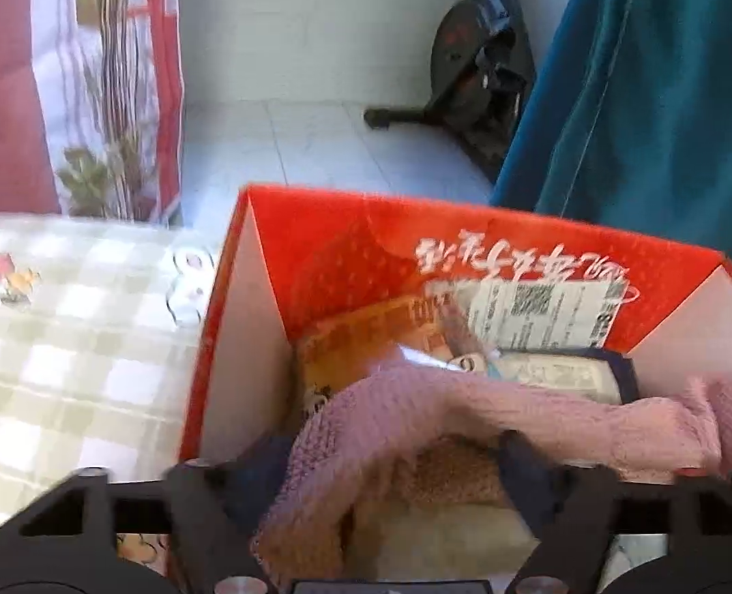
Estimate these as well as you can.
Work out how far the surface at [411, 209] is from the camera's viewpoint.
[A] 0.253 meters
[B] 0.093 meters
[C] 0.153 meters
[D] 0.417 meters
[A]
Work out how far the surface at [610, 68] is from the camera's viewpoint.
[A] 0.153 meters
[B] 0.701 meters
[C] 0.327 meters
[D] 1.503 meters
[C]
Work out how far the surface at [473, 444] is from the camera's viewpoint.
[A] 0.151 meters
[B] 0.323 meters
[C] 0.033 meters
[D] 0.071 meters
[A]
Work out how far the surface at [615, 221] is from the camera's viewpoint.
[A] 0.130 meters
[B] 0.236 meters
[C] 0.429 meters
[C]
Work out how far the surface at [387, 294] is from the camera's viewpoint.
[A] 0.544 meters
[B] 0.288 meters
[B]
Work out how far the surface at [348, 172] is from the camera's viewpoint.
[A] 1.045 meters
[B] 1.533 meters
[B]
